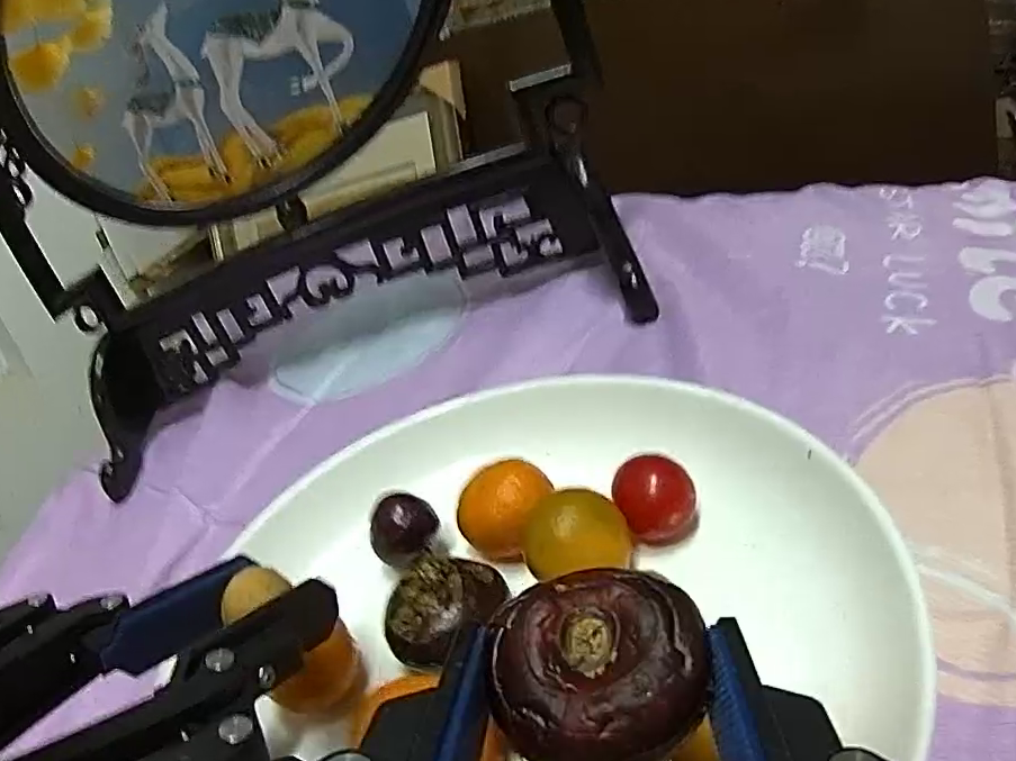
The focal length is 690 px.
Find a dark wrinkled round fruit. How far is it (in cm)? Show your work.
Location: (603, 651)
Opposite edges: (493, 675), (707, 680)
Size in the image = sqrt((707 - 493)**2 + (680 - 675)**2) = 214 px
Physical size ~ 3.6 cm
Depth = focal length * physical size / size in the image = 690 * 3.6 / 214 = 11.6 cm
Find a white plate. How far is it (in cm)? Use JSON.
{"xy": [797, 549], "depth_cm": 22.2}
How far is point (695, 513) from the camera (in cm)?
25.0
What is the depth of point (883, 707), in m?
0.162
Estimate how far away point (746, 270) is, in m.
0.392
